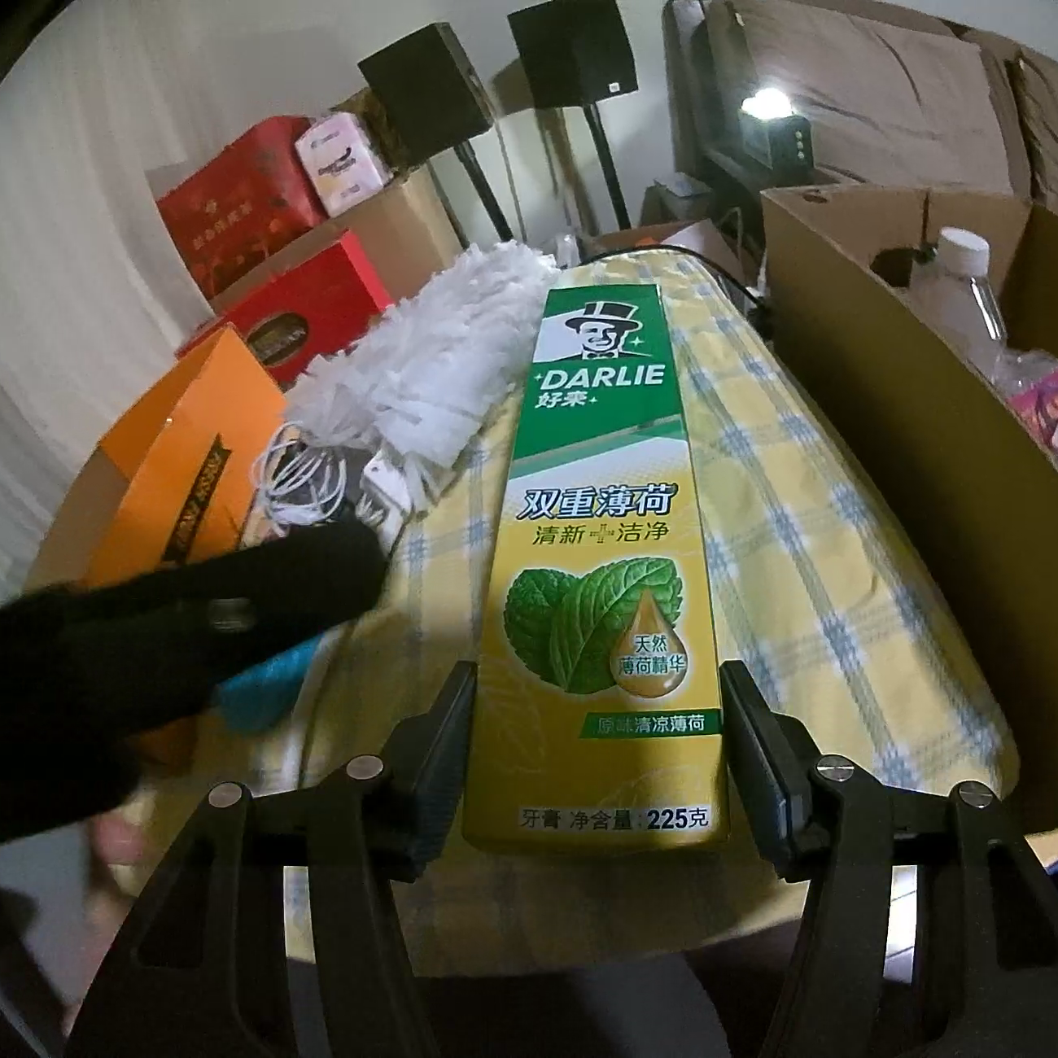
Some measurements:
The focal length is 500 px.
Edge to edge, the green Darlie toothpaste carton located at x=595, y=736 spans 2.1 inches.
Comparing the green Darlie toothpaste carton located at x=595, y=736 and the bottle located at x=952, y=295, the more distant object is the bottle.
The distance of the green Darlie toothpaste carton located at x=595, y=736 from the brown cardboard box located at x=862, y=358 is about 7.5 inches.
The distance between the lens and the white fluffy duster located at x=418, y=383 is 7.7 inches.
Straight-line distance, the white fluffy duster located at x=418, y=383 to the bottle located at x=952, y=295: 10.8 inches.
